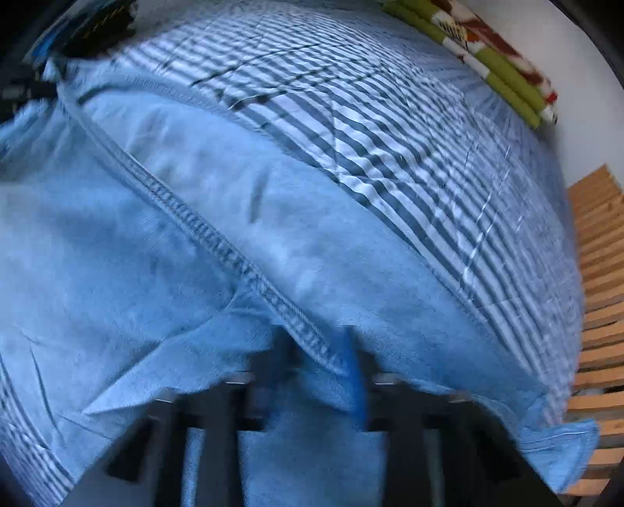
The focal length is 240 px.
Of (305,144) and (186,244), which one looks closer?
(186,244)

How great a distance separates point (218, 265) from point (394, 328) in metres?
0.088

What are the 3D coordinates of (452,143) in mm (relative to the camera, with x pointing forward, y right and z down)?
(217, 167, -145)

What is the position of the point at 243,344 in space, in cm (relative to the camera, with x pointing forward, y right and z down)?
(10.0, -2.8, 3.3)

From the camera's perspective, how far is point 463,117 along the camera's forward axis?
0.259 meters

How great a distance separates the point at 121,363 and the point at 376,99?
301mm

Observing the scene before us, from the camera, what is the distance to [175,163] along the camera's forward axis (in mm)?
111

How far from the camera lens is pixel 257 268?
10.6 cm

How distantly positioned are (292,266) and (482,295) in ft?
0.541

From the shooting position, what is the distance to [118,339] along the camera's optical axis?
86 mm

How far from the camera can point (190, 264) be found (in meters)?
0.111

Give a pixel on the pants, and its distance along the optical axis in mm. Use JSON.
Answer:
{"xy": [156, 273], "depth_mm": 104}

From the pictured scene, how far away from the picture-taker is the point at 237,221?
4.34 inches

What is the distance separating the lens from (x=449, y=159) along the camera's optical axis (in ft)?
0.664

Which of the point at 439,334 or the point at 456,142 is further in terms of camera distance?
the point at 456,142

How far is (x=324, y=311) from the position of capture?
104 millimetres

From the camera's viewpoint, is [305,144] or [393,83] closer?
[305,144]

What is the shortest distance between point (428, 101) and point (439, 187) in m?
0.168
